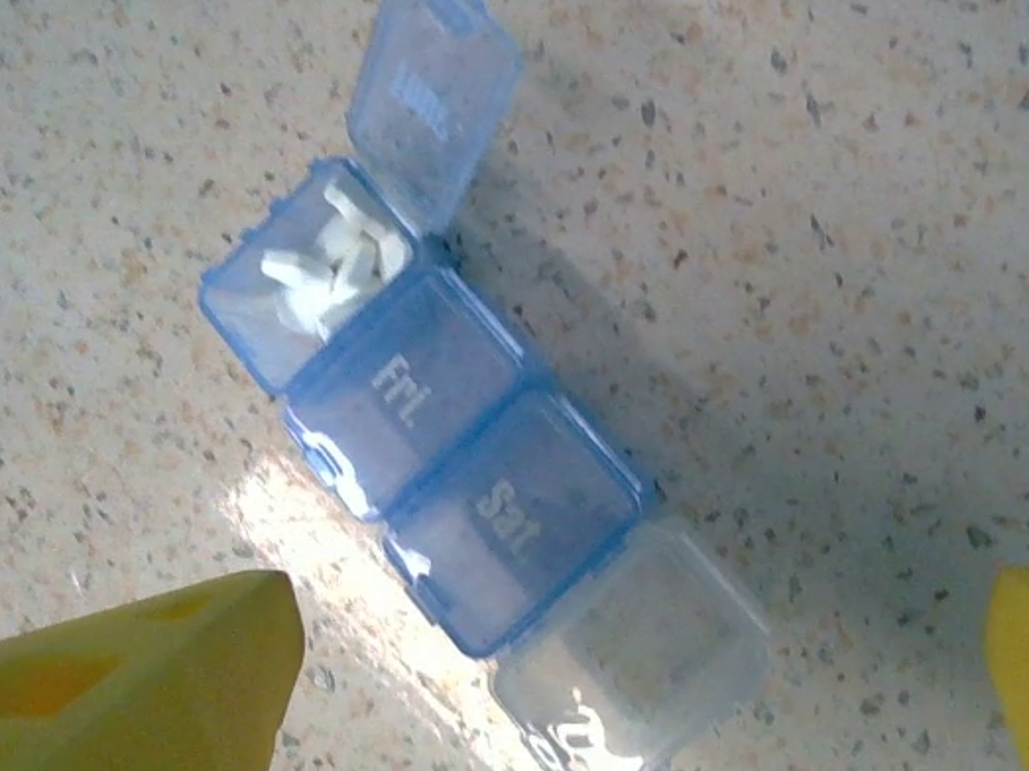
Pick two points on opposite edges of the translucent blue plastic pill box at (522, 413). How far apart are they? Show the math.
Physical span ≈ 12.4 cm
Edges: (345, 157), (728, 710)
Span in the image = √((728 - 345)² + (710 - 157)²) = 673 px
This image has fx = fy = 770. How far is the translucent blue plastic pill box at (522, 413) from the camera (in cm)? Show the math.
Depth = focal length × physical span / span in the image = 770 × 12.4 / 673 = 14.2 cm
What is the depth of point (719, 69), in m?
0.149
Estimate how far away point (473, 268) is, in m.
0.153
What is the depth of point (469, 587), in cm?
13.2
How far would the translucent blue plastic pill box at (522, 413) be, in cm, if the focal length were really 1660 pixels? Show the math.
Depth = focal length × physical span / span in the image = 1660 × 12.4 / 673 = 30.6 cm
